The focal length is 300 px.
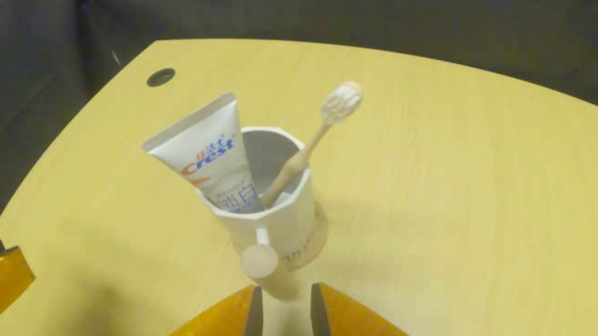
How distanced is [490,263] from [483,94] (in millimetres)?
293

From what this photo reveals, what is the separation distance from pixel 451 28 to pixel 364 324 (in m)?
0.521

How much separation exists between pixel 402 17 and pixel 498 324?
20.72 inches

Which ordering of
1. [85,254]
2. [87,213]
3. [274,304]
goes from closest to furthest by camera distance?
[274,304], [85,254], [87,213]

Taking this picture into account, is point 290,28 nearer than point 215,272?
No

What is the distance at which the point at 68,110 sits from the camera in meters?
0.673

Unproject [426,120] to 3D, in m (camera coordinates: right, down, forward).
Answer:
(0.166, -0.069, 0.353)

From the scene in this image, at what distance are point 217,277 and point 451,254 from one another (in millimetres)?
217

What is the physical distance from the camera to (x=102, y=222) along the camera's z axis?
0.928 ft

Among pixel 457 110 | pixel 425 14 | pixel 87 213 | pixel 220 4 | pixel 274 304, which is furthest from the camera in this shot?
pixel 220 4

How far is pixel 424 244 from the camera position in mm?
252

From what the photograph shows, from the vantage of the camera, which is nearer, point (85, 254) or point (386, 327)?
point (386, 327)

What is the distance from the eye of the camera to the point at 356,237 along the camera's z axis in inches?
10.36

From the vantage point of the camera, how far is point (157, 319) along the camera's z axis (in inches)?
8.27

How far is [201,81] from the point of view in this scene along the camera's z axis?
1.454 ft

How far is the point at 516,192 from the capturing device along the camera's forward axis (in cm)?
26.7

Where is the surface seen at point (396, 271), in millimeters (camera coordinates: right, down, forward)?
(88, 106, 239)

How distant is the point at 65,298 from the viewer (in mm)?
222

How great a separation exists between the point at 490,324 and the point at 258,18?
685 millimetres

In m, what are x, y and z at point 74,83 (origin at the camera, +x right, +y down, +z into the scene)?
(-0.629, -0.268, 0.615)

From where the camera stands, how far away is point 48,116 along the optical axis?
26.25 inches

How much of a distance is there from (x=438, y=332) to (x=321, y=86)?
0.374 metres
